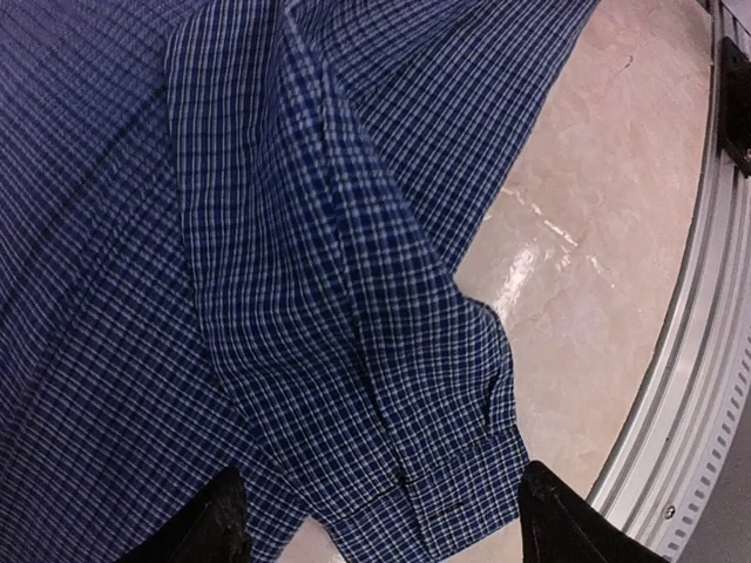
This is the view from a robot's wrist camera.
The sleeve cuff at (469, 481) is the goal: which vertical direction on screen gets the metal rail at (692, 387) there? Answer in JSON.
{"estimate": "down"}
In the picture, do the jaws of the gripper sit to the left or to the right of the metal rail at (692, 387)? Answer in JSON.
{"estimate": "left"}
From the gripper, is the sleeve cuff at (469, 481) toward the left or right edge of the image? Answer in JSON.
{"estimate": "right"}
